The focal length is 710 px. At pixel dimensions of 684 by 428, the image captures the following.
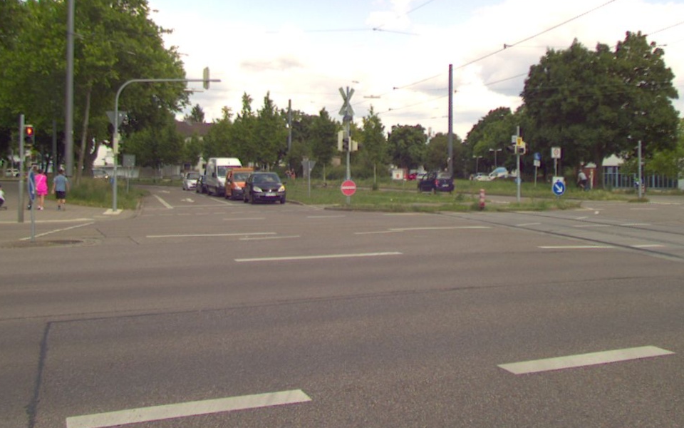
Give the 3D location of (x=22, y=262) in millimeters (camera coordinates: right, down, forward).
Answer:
(-5170, 767, 11388)

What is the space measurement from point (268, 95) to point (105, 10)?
1371 centimetres

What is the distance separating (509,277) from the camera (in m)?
9.78

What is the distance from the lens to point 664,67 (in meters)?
57.6

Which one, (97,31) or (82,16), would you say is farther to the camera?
(97,31)

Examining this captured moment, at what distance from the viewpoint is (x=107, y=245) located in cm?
1423

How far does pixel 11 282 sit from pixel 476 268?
6.50m

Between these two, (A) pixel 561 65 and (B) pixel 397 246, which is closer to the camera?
(B) pixel 397 246

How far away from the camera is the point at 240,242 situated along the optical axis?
584 inches

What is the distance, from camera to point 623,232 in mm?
18520

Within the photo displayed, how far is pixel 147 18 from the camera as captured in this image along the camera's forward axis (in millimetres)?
39622

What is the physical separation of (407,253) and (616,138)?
49.2 meters

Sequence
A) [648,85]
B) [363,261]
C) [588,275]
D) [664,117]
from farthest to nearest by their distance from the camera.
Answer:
[648,85], [664,117], [363,261], [588,275]

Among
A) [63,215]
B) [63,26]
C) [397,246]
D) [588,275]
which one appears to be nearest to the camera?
[588,275]

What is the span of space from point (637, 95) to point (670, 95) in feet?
14.9

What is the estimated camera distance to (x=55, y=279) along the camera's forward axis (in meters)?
9.61

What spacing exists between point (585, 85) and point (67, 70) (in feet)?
129

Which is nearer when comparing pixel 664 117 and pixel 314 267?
pixel 314 267

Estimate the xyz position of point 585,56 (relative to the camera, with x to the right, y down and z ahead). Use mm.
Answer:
(19421, -12230, 56920)

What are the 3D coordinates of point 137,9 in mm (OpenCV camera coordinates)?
(-11452, -11105, 38600)

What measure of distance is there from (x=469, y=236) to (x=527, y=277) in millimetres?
6705

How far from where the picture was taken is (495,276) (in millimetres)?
9818

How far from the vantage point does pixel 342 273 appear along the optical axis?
1017 cm
